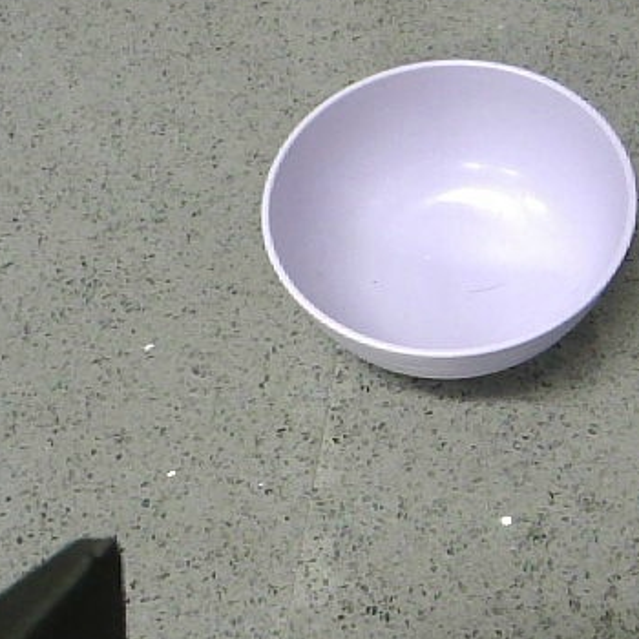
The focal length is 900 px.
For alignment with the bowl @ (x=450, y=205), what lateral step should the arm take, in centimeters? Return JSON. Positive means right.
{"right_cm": 2.4}
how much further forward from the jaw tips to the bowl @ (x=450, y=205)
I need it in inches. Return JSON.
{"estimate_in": 10.7}
